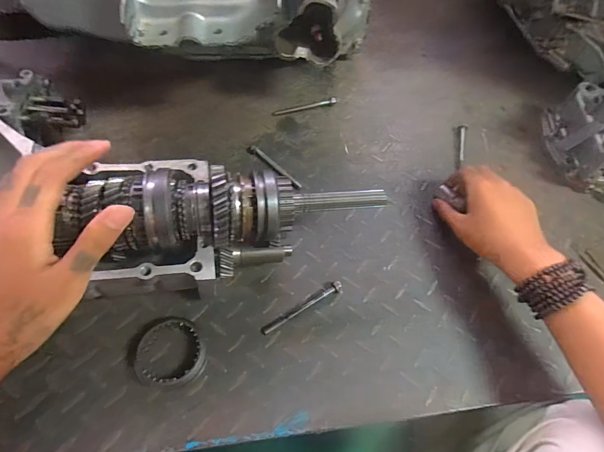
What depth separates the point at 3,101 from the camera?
1.512 feet

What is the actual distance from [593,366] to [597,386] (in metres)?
0.017

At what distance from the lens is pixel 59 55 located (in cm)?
68.4

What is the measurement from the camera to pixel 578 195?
524 mm

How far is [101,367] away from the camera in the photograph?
1.239 feet

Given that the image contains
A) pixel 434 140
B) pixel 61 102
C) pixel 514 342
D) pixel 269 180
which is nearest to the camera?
pixel 269 180

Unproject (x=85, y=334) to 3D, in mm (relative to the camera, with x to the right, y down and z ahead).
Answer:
(-237, 118, 391)

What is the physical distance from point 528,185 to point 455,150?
115mm

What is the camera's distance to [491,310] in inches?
17.04

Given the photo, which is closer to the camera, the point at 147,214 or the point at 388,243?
the point at 147,214

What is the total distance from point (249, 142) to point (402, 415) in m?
0.414

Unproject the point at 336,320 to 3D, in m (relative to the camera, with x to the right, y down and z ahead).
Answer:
(0.040, 0.110, 0.417)

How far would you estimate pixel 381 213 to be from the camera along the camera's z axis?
49.7cm

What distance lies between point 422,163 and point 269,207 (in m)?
0.312

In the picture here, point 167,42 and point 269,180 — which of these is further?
point 167,42

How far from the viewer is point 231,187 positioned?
33.6 cm

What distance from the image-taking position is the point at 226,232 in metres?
0.333

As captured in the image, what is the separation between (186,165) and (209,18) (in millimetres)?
180

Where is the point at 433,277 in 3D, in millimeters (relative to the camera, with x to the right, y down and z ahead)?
(165, 65, 451)

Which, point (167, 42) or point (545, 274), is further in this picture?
point (167, 42)

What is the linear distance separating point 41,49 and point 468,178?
0.767m

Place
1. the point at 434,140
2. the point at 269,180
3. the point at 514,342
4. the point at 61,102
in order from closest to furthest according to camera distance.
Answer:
1. the point at 269,180
2. the point at 514,342
3. the point at 61,102
4. the point at 434,140

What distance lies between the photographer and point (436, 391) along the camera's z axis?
1.248 ft
